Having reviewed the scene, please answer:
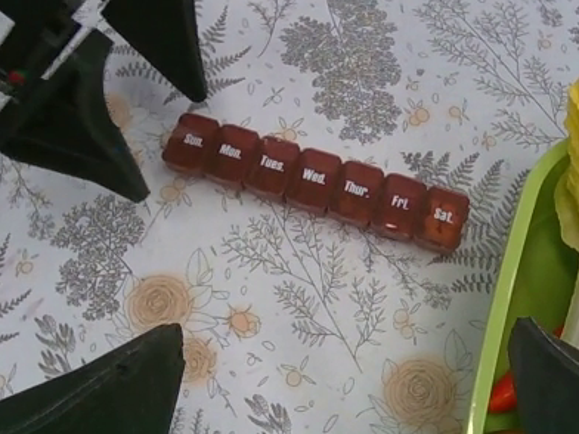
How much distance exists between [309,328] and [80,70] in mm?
193

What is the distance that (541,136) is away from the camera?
0.402 metres

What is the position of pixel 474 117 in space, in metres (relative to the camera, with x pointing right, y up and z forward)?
(0.133, 0.072, 0.412)

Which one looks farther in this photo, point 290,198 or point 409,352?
point 290,198

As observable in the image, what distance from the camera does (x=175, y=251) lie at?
0.386m

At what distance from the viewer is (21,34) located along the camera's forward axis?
287mm

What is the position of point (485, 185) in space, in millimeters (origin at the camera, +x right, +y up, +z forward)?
(134, 22, 390)

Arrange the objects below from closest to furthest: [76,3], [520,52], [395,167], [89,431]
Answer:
[89,431] < [76,3] < [395,167] < [520,52]

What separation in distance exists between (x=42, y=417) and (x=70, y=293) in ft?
1.014

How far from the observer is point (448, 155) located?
401 millimetres

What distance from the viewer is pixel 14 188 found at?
1.354 ft

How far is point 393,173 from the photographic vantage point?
1.222ft

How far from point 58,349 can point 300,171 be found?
18.6 centimetres

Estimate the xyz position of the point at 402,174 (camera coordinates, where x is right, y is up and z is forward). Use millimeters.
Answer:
(73, 27, 372)

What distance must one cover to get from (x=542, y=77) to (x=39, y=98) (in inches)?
13.26

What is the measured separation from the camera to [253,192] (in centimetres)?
38.2

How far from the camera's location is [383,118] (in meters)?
0.416

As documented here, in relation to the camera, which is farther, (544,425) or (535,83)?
(535,83)

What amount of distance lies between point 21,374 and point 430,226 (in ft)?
0.870

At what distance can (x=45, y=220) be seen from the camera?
402mm

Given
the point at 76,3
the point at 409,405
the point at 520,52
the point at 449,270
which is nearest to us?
the point at 76,3

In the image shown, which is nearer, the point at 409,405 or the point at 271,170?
the point at 409,405

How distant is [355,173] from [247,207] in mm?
76
